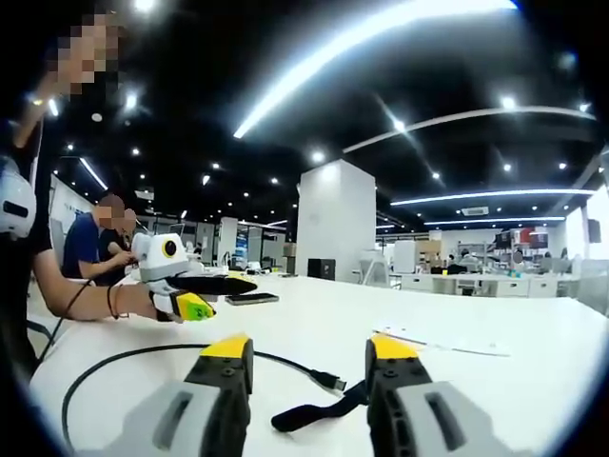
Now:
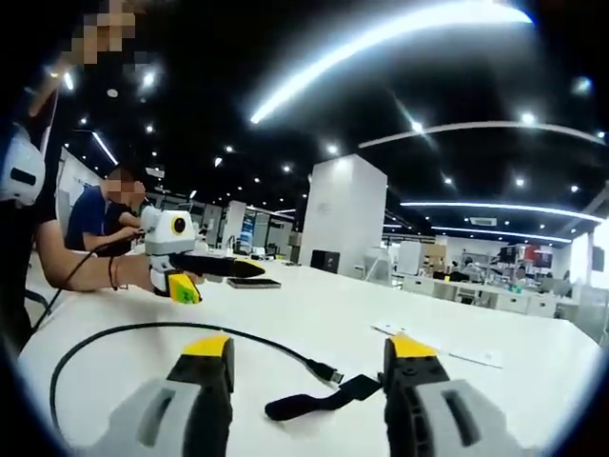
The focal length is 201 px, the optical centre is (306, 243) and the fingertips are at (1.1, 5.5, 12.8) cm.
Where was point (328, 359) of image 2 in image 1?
[329, 369]
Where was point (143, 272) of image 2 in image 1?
[143, 299]
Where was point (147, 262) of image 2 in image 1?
[146, 288]
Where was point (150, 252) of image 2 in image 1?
[146, 279]
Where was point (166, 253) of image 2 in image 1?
[161, 278]
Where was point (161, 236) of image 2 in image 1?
[153, 261]
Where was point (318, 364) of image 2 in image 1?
[320, 373]
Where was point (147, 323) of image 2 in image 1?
[151, 347]
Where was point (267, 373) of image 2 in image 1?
[273, 386]
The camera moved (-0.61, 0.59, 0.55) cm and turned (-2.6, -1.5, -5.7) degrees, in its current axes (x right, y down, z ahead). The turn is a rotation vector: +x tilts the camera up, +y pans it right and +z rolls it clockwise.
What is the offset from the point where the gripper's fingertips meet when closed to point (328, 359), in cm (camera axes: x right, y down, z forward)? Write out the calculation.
Match in image 1: (329, 369)
Lens distortion: too large to triangulate
Depth: about 23.1 cm
Right of the camera: about 2.9 cm
Down from the camera: about 15.3 cm
Offset = (right, down, depth) - fingertips = (2.9, 15.3, 23.1) - (1.1, 5.5, 12.8) = (1.8, 9.8, 10.3) cm
Would closing now pinch that exact spot? no
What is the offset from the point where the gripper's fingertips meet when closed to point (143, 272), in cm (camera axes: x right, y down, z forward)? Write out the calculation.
Match in image 1: (143, 299)
Lens distortion: too large to triangulate
Depth: about 21.4 cm
Right of the camera: about -23.3 cm
Down from the camera: about 4.2 cm
Offset = (right, down, depth) - fingertips = (-23.3, 4.2, 21.4) - (1.1, 5.5, 12.8) = (-24.4, -1.3, 8.6) cm
Would closing now pinch that exact spot? no
